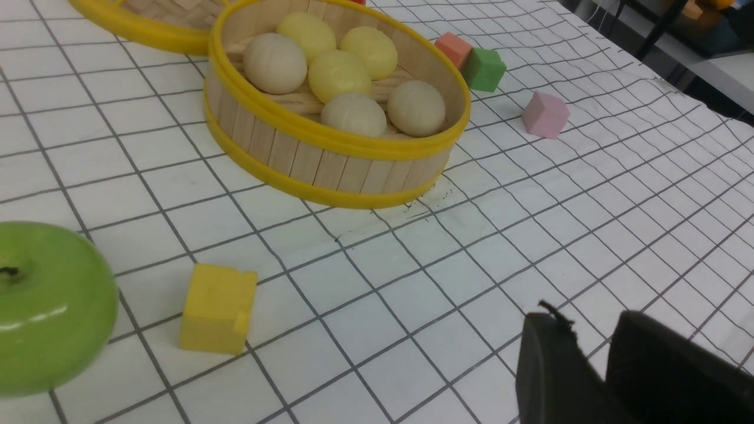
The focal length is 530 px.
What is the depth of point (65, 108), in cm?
38.7
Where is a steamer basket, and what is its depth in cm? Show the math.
Position in the image: (344, 169)
Edge pixels: (209, 53), (451, 149)
Apparent size = √((451 - 209)² + (149 - 53)²) = 260 px
Physical size ≈ 19.5 cm
Distance = focal length × physical size / apparent size = 530 × 19.5 / 260 = 39.8 cm
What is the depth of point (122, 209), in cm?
34.2
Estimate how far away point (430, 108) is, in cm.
44.7
